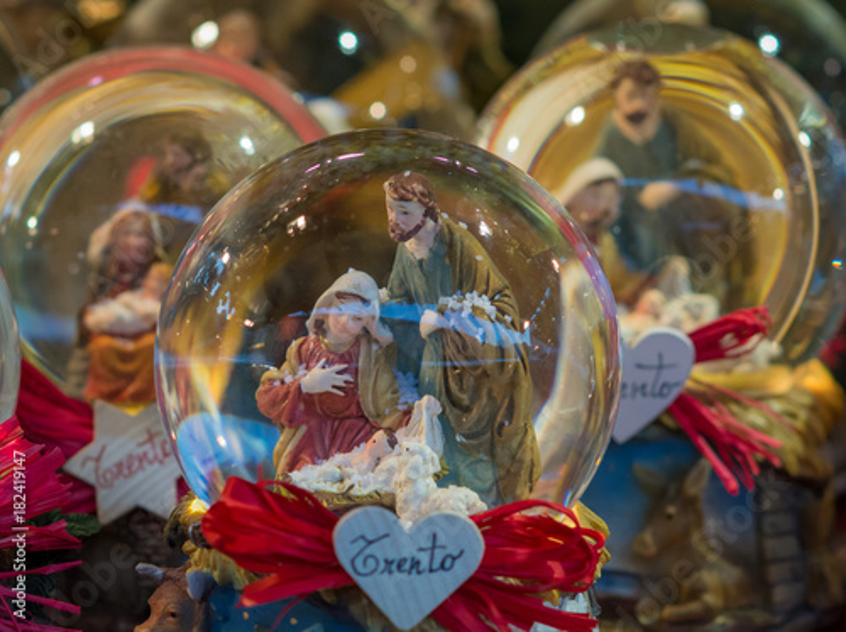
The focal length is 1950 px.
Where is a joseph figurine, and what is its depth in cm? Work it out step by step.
Location: (462, 343)
Edge pixels: (405, 174), (513, 499)
Apparent span = √((513 − 405)² + (499 − 174)²) = 342 px
Physical span ≈ 5.7 cm
Distance = focal length × physical span ÷ apparent span = 1950 × 5.7 ÷ 342 = 32.5 cm
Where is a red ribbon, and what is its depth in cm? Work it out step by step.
Location: (713, 409)
Edge pixels: (726, 315), (730, 492)
Apparent span = √((730 − 726)² + (492 − 315)²) = 177 px
Physical span ≈ 3.9 cm
Distance = focal length × physical span ÷ apparent span = 1950 × 3.9 ÷ 177 = 43.0 cm
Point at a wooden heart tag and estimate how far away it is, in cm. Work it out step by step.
Location: (652, 377)
Edge pixels: (620, 441), (675, 330)
Apparent span = √((675 − 620)² + (441 − 330)²) = 124 px
Physical span ≈ 2.6 cm
Distance = focal length × physical span ÷ apparent span = 1950 × 2.6 ÷ 124 = 40.9 cm
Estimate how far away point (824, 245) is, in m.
0.449
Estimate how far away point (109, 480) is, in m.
0.406
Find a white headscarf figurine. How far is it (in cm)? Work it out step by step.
Location: (383, 337)
Edge pixels: (340, 276), (439, 455)
Apparent span = √((439 − 340)² + (455 − 276)²) = 205 px
Physical span ≈ 3.3 cm
Distance = focal length × physical span ÷ apparent span = 1950 × 3.3 ÷ 205 = 31.4 cm
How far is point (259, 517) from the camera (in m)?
0.317
